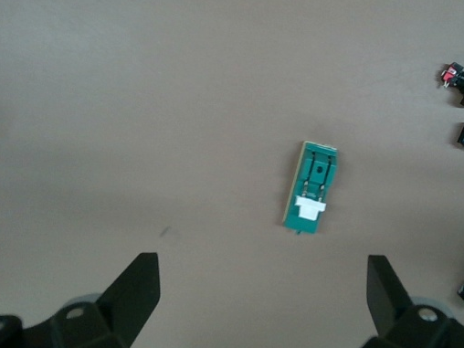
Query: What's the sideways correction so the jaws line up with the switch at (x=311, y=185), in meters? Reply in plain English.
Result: The left/right gap between the gripper fingers and the switch at (x=311, y=185) measures 0.045 meters right.
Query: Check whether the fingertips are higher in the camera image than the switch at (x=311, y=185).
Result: No.
